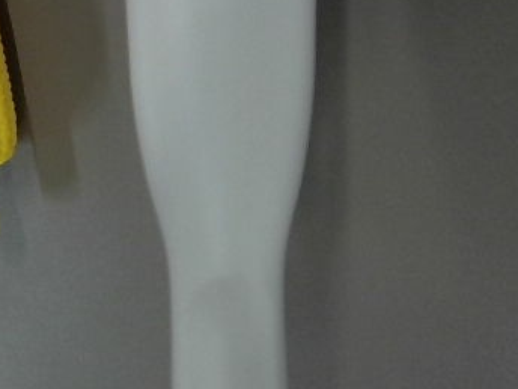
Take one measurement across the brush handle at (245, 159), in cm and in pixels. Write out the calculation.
Real size ≈ 2.8 cm
Edge pixels: (143, 159), (303, 159)
Size in the image = 303 − 143 = 160 px
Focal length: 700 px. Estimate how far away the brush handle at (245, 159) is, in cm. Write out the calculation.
Depth = focal length × real size / size in the image = 700 × 2.8 / 160 = 12.2 cm
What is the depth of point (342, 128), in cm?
22.6
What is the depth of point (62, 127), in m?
0.288
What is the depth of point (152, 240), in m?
0.281
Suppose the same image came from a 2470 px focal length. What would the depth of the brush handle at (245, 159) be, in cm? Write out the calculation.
Depth = focal length × real size / size in the image = 2470 × 2.8 / 160 = 43.2 cm
